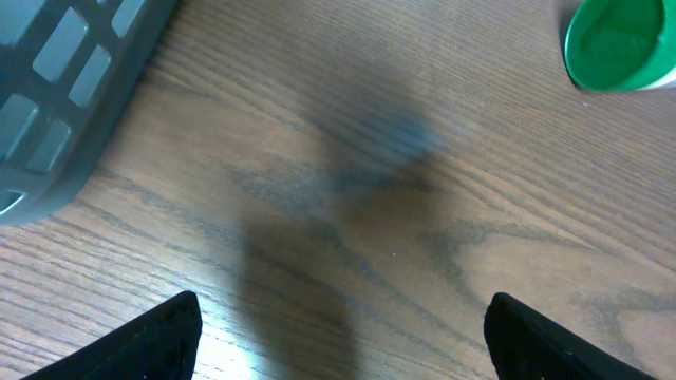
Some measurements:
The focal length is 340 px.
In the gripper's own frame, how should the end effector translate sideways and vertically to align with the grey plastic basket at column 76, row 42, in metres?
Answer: Left: 0.101 meters; up: 0.066 meters
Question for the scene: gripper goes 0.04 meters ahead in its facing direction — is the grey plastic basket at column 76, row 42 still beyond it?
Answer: Yep
